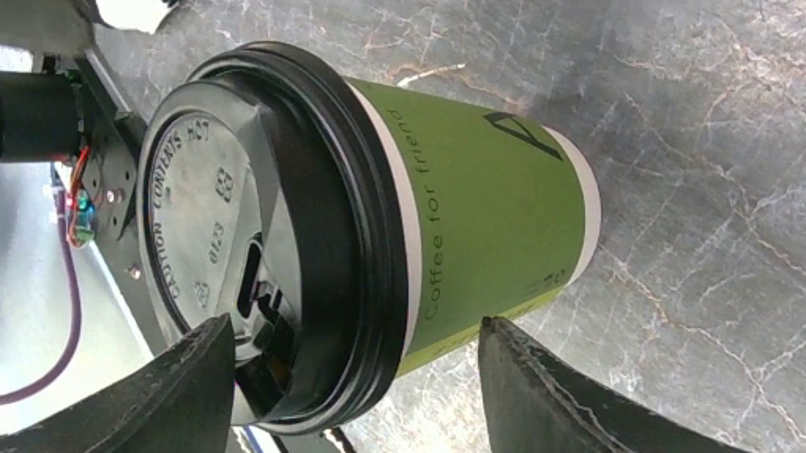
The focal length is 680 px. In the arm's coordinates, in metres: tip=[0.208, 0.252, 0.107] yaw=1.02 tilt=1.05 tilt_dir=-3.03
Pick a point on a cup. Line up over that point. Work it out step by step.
Cup: at (365, 212)
Spot straight below the gripper: (356, 329)
Offset right in the image ≈ 0.012 m
Offset up in the image ≈ 0.026 m
Image right, in the arm's axes = (cos(yaw), sin(yaw)) = (cos(1.02), sin(1.02)) = (0.523, 0.852)
Image up, in the arm's axes = (-sin(yaw), cos(yaw)) = (-0.852, 0.523)
Move = offset right × image right + offset up × image up = 0.012 × (0.523, 0.852) + 0.026 × (-0.852, 0.523) = (-0.016, 0.024) m
Target = tip + move = (0.208, 0.252) + (-0.016, 0.024) = (0.192, 0.276) m
Length of the move = √((-0.016)² + 0.024²) = 0.029 m
Lined up before the move (within 0.02 m)? 0.029 ≥ 0.02, so no
